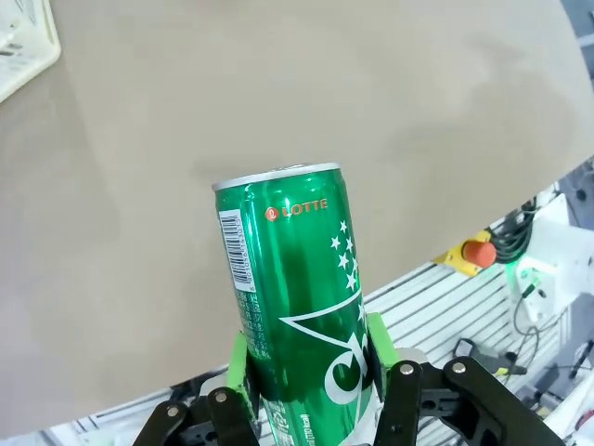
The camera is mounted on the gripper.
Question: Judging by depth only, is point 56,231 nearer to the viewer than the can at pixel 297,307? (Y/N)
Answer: N

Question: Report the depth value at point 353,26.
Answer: It's about 0.323 metres away.

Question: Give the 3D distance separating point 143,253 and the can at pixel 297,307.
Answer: 0.248 metres or so.

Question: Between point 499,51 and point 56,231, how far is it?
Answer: About 0.597 metres.

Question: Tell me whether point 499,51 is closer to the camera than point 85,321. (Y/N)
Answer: N

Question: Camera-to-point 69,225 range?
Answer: It's about 0.284 metres away.

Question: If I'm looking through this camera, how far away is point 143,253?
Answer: 0.306 metres.

